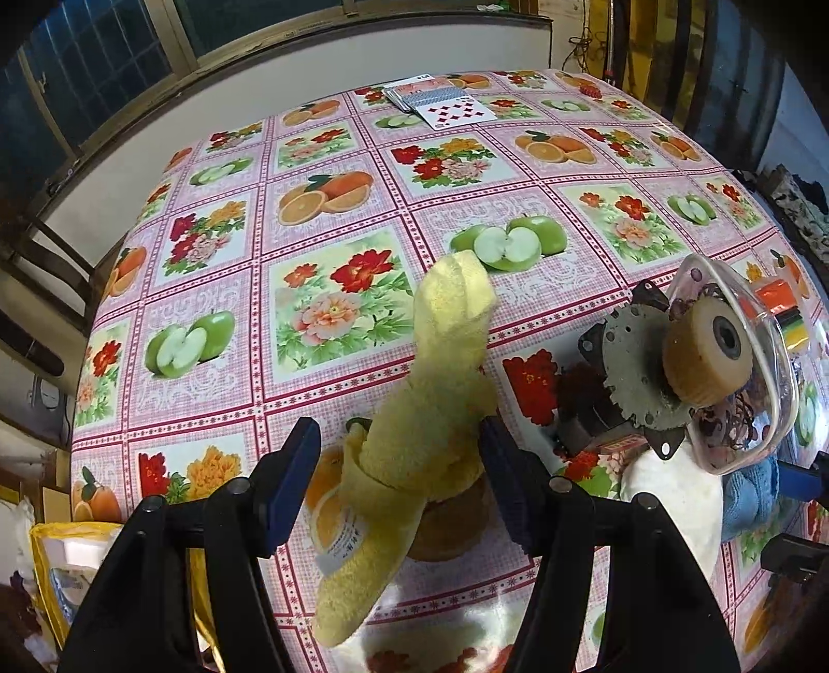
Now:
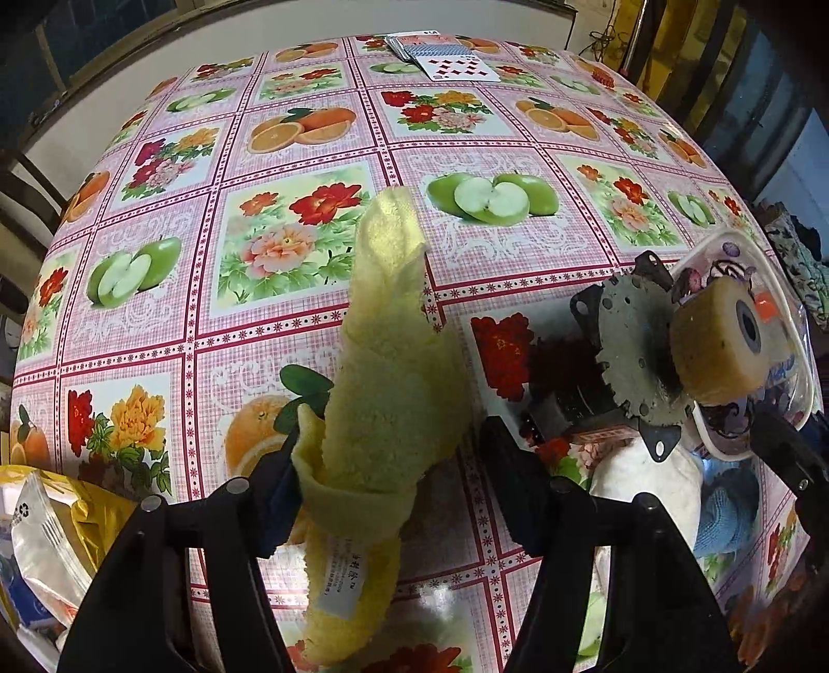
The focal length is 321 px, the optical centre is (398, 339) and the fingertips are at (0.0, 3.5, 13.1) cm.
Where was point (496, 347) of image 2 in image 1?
[526, 381]
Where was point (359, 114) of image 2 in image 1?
[376, 176]
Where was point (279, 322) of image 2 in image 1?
[338, 383]
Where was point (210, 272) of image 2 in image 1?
[267, 342]
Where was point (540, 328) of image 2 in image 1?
[562, 359]
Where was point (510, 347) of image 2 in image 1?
[538, 380]
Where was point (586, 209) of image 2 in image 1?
[592, 239]
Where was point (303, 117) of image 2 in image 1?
[324, 184]
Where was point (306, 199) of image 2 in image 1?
[345, 268]
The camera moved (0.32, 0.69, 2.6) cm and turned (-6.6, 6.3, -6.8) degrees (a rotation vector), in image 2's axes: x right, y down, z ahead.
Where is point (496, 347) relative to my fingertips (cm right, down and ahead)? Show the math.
In image 1: (526, 381)
Lens distortion: too large to triangulate
Estimated depth ≈ 13.9 cm
Right of the camera ≈ 4.4 cm
Down from the camera ≈ 0.3 cm
From the fingertips = (right, down, depth) - fingertips = (4.4, 0.3, 13.9) - (0.0, 3.5, 13.1) = (4.4, -3.2, 0.8) cm
Between the fingers? no
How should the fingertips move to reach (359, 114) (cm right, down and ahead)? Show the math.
In image 1: (376, 176)
Lens distortion: too large to triangulate
Estimated depth ≈ 21.5 cm
Right of the camera ≈ -3.2 cm
Down from the camera ≈ -18.6 cm
From the fingertips = (right, down, depth) - fingertips = (-3.2, -18.6, 21.5) - (0.0, 3.5, 13.1) = (-3.2, -22.1, 8.4) cm
Between the fingers? no
